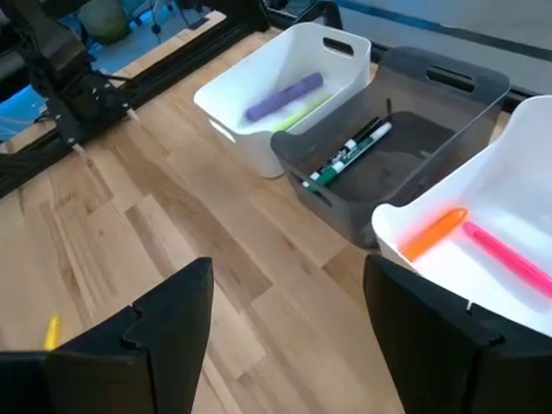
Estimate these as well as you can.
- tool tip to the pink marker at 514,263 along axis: 0.17 meters
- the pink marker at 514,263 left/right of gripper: Right
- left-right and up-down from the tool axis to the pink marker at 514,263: 0.20 meters to the right, then 0.09 meters down
